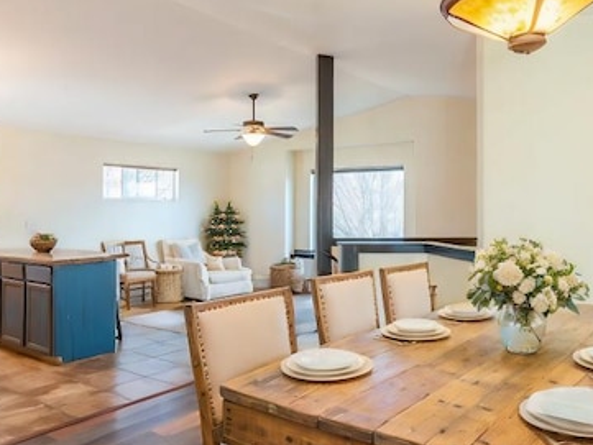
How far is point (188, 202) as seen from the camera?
9.35 meters

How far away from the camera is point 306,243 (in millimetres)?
9311

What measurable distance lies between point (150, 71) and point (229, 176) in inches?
190

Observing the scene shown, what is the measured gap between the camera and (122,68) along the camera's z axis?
5.12m

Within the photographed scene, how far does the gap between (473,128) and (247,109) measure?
301 centimetres

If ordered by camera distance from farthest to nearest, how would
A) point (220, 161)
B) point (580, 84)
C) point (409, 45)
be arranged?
point (220, 161)
point (409, 45)
point (580, 84)

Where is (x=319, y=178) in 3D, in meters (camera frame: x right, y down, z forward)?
(0.22, -0.44, 5.18)

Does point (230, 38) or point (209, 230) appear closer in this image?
point (230, 38)

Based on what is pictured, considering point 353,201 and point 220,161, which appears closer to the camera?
point 353,201

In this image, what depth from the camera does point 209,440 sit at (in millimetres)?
1729

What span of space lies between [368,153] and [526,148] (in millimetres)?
4599

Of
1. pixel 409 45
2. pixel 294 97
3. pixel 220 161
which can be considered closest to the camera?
pixel 409 45

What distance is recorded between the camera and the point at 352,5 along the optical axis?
3.48 meters

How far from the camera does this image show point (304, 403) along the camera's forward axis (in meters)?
1.37

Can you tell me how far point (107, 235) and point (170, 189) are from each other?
4.70 feet

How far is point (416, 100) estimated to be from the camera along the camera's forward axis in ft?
24.3

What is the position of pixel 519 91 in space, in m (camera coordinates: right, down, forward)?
(1.47, -0.86, 3.47)

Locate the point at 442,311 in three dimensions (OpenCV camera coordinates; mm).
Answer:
(712, 433, 2553)

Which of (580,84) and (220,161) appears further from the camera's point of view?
(220,161)

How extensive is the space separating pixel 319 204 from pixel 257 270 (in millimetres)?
4659

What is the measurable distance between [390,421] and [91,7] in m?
3.71

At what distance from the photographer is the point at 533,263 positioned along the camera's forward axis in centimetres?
181

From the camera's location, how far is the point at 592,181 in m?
3.25
